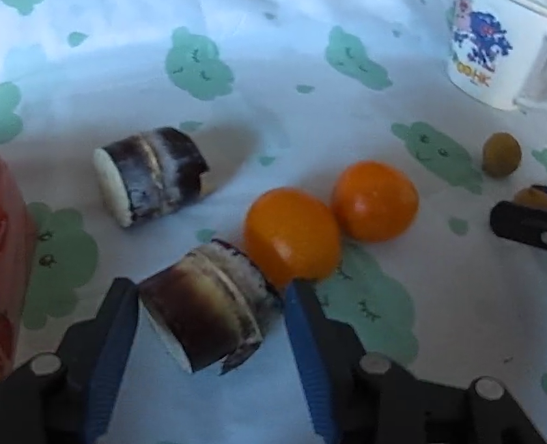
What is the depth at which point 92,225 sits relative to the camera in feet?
0.549

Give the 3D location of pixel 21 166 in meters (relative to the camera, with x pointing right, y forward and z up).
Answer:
(-0.137, 0.185, 0.029)

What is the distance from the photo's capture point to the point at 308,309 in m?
0.103

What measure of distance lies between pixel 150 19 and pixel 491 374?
292 mm

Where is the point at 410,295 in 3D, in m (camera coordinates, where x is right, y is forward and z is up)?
(0.059, 0.162, -0.032)

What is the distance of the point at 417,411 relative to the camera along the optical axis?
6.8 centimetres

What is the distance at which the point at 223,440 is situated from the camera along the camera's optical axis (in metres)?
0.117

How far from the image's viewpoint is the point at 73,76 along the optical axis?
23.0 cm

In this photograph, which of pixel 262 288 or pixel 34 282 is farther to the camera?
pixel 34 282

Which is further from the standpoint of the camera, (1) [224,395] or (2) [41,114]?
(2) [41,114]

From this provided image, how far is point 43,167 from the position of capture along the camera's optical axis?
0.612 feet

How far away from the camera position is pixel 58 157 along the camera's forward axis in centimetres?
19.2

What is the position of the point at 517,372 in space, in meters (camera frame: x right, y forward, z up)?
(0.108, 0.141, -0.066)

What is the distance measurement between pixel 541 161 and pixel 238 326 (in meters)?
0.253

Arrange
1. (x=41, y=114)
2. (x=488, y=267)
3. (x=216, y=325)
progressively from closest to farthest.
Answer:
(x=216, y=325) → (x=488, y=267) → (x=41, y=114)

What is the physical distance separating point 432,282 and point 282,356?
0.076m

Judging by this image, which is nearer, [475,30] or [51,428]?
[51,428]

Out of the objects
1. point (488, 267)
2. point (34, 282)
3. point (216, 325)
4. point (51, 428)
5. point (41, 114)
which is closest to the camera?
point (51, 428)

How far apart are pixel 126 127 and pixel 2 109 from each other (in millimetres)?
92

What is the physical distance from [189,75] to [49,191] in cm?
12.8

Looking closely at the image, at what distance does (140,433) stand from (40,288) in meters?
0.074

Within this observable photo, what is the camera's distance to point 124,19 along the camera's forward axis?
0.239 m

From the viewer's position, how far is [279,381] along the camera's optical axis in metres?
0.134
